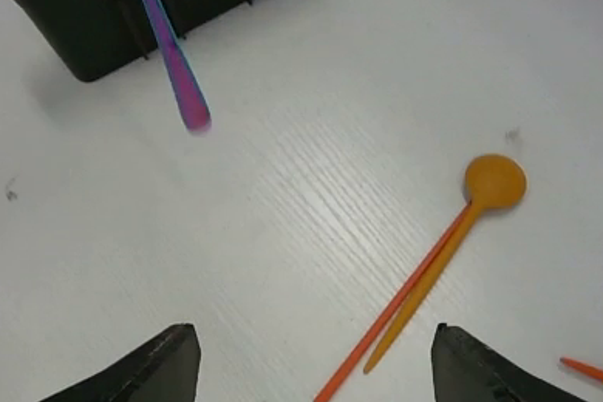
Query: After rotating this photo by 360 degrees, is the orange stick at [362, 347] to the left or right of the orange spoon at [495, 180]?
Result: left
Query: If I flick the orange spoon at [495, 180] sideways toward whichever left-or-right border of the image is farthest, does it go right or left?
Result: left
